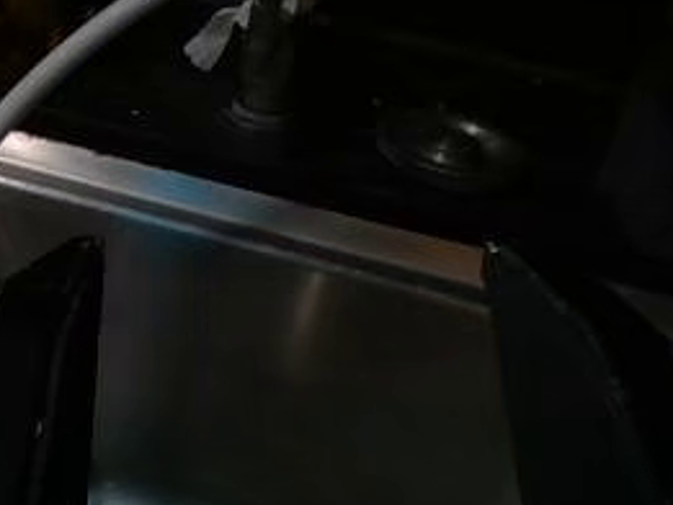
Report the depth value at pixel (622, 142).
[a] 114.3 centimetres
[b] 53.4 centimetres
b
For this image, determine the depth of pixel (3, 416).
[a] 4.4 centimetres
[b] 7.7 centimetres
b
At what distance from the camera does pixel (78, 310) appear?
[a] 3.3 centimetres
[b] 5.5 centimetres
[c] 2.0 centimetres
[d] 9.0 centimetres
d
